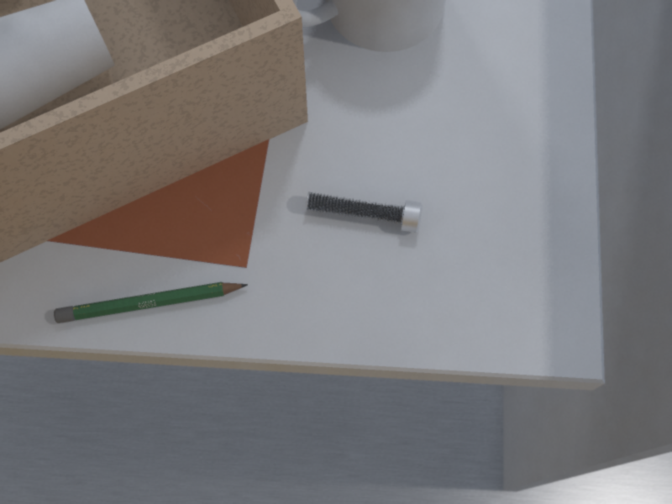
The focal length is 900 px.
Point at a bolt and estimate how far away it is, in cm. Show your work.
Position in the image: (365, 209)
Endpoints: (307, 201), (420, 217)
Size in pixels = √((420 - 307)² + (217 - 201)²) = 114 px
Physical size ≈ 6.8 cm
Distance = focal length · physical size / size in pixels = 900 · 6.8 / 114 = 53.7 cm
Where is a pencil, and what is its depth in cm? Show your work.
Position in the image: (144, 301)
Endpoints: (54, 316), (247, 284)
Size in pixels = √((247 - 54)² + (316 - 284)²) = 196 px
Physical size ≈ 11.3 cm
Distance = focal length · physical size / size in pixels = 900 · 11.3 / 196 = 51.9 cm
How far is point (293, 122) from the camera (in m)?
0.559
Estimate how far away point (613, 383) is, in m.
0.845
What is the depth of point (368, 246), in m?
0.543
